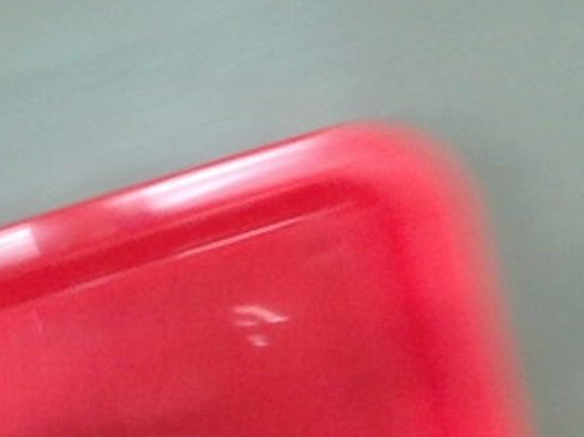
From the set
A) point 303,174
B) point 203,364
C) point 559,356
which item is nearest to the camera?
point 303,174

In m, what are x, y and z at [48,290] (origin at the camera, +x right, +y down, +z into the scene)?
(-0.076, 0.023, 0.219)

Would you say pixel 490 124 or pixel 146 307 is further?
pixel 490 124

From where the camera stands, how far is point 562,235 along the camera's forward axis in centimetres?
25.6

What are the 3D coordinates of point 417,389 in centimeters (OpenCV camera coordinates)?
(4.3, 5.9, 24.2)

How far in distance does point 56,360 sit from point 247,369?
6.2 cm

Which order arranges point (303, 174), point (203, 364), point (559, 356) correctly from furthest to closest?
point (559, 356) > point (203, 364) > point (303, 174)

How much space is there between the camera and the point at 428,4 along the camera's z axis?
0.24m

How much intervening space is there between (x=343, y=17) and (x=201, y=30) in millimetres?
46

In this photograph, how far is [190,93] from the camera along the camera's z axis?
0.23 meters

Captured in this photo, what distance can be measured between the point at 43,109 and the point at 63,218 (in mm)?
43

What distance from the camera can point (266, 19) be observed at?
0.23m

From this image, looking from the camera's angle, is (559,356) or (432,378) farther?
(559,356)

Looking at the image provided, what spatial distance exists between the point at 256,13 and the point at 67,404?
13.8cm

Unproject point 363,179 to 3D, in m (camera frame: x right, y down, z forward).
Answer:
(0.021, -0.011, 0.216)

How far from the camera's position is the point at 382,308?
241 millimetres

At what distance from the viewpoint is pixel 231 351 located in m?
0.23

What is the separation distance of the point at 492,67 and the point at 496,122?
0.02 meters

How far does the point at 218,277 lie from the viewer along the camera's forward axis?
23.1 centimetres

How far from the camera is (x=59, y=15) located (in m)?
0.22

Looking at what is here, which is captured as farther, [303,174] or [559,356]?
[559,356]

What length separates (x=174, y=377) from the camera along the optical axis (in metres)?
0.23

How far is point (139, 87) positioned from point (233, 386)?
10.0 cm
